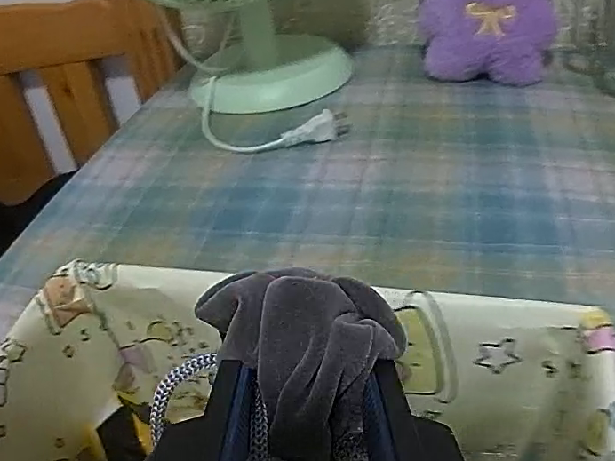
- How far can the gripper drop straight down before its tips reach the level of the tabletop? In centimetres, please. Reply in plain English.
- I'd estimate 11.0 cm.
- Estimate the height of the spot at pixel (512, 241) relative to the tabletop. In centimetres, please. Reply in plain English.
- It's 0.0 cm up.
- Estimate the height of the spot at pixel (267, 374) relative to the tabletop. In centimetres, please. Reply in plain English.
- Its height is 12.6 cm.
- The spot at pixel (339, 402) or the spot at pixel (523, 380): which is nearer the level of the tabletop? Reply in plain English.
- The spot at pixel (523, 380) is lower.
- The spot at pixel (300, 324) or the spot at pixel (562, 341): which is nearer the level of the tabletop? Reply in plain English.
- It's the spot at pixel (562, 341).
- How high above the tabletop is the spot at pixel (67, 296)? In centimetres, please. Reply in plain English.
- Its height is 9.3 cm.
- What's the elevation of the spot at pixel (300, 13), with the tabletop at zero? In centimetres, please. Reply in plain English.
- It's 4.3 cm up.
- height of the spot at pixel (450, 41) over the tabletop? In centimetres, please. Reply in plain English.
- Its height is 4.4 cm.
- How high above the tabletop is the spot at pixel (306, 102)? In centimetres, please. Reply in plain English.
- Its height is 0.0 cm.
